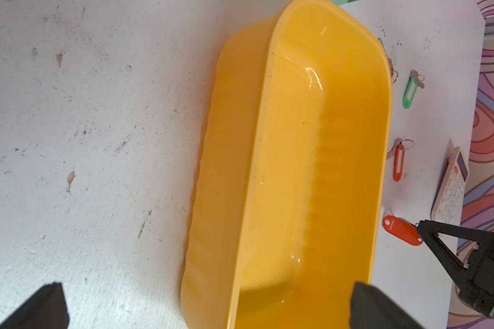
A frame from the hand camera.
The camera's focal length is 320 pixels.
The glossy yellow plastic tray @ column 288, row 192 sits 21.8 centimeters from the gripper's fingertips.
